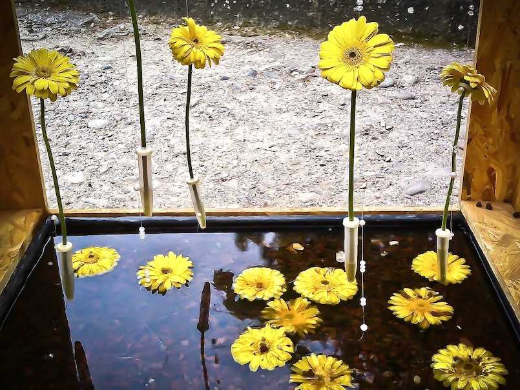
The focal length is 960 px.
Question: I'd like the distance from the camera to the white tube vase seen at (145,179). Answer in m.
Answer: 1.22 m

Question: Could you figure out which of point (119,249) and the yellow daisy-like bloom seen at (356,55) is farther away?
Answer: Point (119,249)

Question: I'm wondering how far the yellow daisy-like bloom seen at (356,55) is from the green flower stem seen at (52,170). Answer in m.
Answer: 0.40 m

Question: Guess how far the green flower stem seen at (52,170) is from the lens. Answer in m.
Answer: 1.19 m

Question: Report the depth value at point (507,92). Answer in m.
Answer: 1.40 m

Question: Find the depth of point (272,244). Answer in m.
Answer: 1.42 m

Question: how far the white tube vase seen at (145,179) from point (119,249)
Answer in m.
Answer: 0.23 m

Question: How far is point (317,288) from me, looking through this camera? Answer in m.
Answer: 1.31 m

